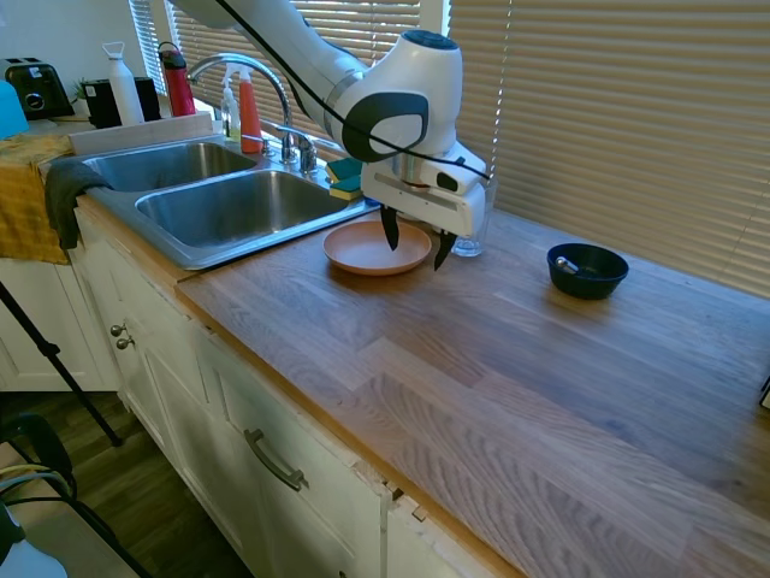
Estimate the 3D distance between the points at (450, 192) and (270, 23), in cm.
28.9
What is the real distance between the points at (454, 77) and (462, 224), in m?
0.20
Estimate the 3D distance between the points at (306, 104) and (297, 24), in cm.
9.0
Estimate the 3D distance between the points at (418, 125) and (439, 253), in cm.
23.7
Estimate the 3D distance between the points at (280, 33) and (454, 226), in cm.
32.7
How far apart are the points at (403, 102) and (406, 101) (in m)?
0.004
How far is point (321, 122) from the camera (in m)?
0.57
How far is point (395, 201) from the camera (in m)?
0.72
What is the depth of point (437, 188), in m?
0.64
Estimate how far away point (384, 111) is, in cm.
51.6
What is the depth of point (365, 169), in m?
0.71
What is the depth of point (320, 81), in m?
0.56
